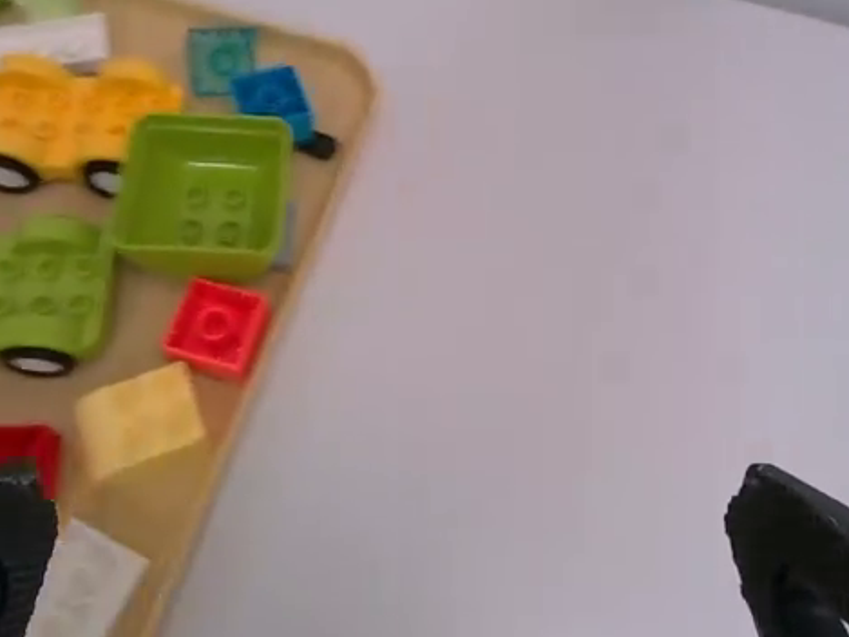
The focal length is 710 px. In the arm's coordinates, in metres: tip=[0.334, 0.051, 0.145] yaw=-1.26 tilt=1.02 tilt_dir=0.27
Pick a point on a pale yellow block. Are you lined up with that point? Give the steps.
Pale yellow block: pixel (138, 422)
Where the gripper would land if it went straight down: (361, 615)
Offset right in the picture ≈ -0.081 m
Offset up in the picture ≈ 0.061 m
Picture right, in the arm's axes = (cos(yaw), sin(yaw)) = (cos(-1.26), sin(-1.26)) = (0.306, -0.952)
Picture up, in the arm's axes = (-sin(yaw), cos(yaw)) = (0.952, 0.306)
Move = offset right × picture right + offset up × picture up = -0.081 × (0.306, -0.952) + 0.061 × (0.952, 0.306) = (0.033, 0.096) m
Target = tip + move = (0.334, 0.051) + (0.033, 0.096) = (0.367, 0.147) m
Distance to move = √(0.033² + 0.096²) = 0.102 m
Lined up (within 0.02 m)? 0.102 ≥ 0.02, so no
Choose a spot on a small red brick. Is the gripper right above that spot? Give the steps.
Small red brick: pixel (219, 326)
Where the gripper would land if it went straight down: (361, 615)
Offset right in the picture ≈ -0.057 m
Offset up in the picture ≈ 0.100 m
Picture right, in the arm's axes = (cos(yaw), sin(yaw)) = (cos(-1.26), sin(-1.26)) = (0.306, -0.952)
Picture up, in the arm's axes = (-sin(yaw), cos(yaw)) = (0.952, 0.306)
Move = offset right × picture right + offset up × picture up = -0.057 × (0.306, -0.952) + 0.100 × (0.952, 0.306) = (0.078, 0.085) m
Target = tip + move = (0.334, 0.051) + (0.078, 0.085) = (0.412, 0.136) m
Distance to move = √(0.078² + 0.085²) = 0.115 m
Lined up (within 0.02 m)? 0.115 ≥ 0.02, so no
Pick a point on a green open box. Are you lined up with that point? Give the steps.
Green open box: pixel (209, 192)
Where the gripper would land if it went straight down: (361, 615)
Offset right in the picture ≈ -0.068 m
Offset up in the picture ≈ 0.159 m
Picture right, in the arm's axes = (cos(yaw), sin(yaw)) = (cos(-1.26), sin(-1.26)) = (0.306, -0.952)
Picture up, in the arm's axes = (-sin(yaw), cos(yaw)) = (0.952, 0.306)
Move = offset right × picture right + offset up × picture up = -0.068 × (0.306, -0.952) + 0.159 × (0.952, 0.306) = (0.131, 0.113) m
Target = tip + move = (0.334, 0.051) + (0.131, 0.113) = (0.465, 0.164) m
Distance to move = √(0.131² + 0.113²) = 0.173 m
Lined up (within 0.02 m)? 0.173 ≥ 0.02, so no
